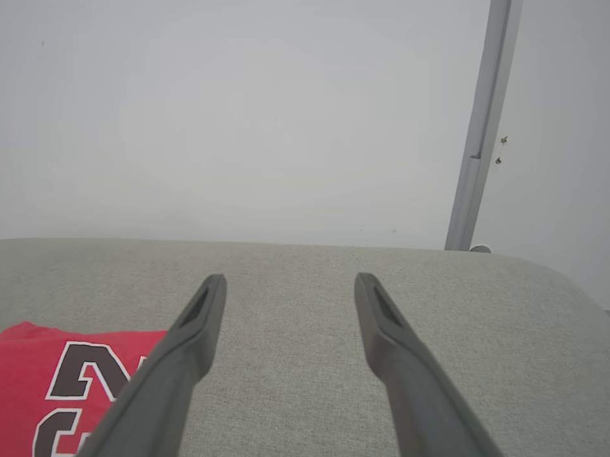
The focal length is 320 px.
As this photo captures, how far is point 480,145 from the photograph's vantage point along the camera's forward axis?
2.071 ft

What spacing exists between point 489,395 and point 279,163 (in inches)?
19.07

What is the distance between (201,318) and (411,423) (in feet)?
0.181

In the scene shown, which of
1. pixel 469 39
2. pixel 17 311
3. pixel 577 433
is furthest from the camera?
pixel 469 39

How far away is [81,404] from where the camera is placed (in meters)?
0.210

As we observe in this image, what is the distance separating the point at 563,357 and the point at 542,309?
0.242 ft

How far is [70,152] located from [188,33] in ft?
1.193

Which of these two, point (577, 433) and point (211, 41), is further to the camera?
point (211, 41)

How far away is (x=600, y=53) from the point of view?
0.548 metres

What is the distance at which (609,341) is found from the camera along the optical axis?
32.5cm

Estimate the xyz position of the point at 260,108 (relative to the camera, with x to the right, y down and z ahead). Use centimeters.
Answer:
(-8.2, -22.2, 57.7)

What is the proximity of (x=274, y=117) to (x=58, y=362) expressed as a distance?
48.9 centimetres

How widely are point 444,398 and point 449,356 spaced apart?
0.885 feet

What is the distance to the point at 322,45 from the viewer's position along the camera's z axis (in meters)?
0.528

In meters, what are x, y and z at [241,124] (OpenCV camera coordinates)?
(-0.120, -0.197, 0.592)

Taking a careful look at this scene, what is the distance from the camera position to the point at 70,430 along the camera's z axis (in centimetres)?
19.8

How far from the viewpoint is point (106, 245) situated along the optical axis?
51.0 cm

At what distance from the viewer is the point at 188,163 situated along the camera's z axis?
63.0cm

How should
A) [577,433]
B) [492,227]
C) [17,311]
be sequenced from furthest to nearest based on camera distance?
[492,227], [17,311], [577,433]

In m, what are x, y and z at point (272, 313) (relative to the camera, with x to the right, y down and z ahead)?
(-0.035, 0.093, 0.346)

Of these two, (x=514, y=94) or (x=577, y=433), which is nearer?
(x=577, y=433)

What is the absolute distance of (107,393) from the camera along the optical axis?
0.217 metres
